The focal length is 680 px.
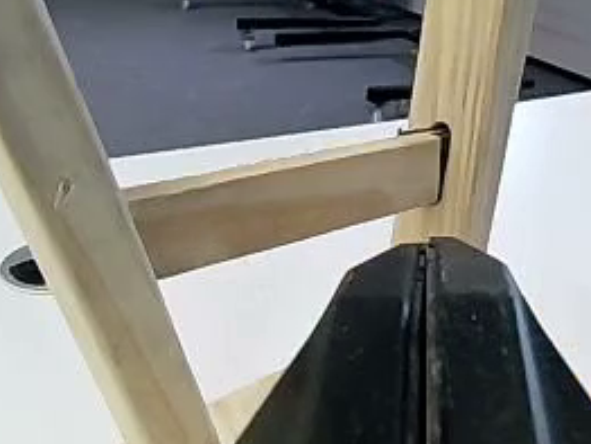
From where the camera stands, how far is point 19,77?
0.120 meters

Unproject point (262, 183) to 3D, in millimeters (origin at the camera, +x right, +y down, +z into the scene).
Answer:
(-7, -9, 161)

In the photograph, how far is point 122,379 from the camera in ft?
0.477

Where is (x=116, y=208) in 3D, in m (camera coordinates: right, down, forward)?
(-0.032, -0.003, 0.134)

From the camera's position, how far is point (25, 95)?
0.121 m

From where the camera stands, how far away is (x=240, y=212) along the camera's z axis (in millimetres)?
161

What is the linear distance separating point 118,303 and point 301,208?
0.048 metres

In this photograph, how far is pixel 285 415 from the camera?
6.9cm

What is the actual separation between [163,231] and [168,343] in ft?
0.078

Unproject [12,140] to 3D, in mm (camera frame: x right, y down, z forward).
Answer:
(-44, -13, 122)

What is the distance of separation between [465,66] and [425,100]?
18 millimetres

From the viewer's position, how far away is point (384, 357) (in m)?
0.070

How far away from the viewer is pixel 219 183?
6.19 inches

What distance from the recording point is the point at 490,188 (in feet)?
0.611

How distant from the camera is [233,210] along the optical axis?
16.0 cm
